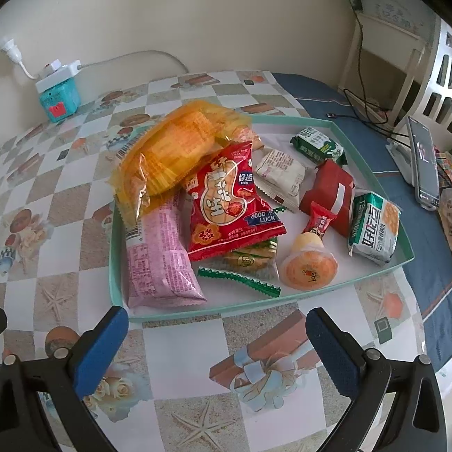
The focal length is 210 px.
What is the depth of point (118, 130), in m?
0.284
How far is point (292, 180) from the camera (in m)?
0.200
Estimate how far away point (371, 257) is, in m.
0.170
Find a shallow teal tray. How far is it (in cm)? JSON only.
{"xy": [117, 263], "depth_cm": 16.4}
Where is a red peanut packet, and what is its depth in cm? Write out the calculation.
Pixel: (229, 217)
Edges: (209, 163), (238, 247)
Apparent size = √((238 − 209)² + (247 − 163)²) = 89 px
True size ≈ 6.6 cm
Distance = focal length × true size / apparent size = 210 × 6.6 / 89 = 15.6 cm
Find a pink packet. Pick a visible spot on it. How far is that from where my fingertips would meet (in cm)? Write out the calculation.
Where the fingertips would meet: pixel (216, 304), depth ≈ 12.9 cm
Pink packet: pixel (162, 275), depth ≈ 14.4 cm
Forward = object depth − fingertip depth = 14.4 − 12.9 = 1.5 cm
Right of the fingertips ≈ -3.8 cm
Down from the fingertips ≈ -1.6 cm
Total distance = √(forward² + right² + down²) = √(1.5² + (-3.8)² + (-1.6)²) = 4.4 cm
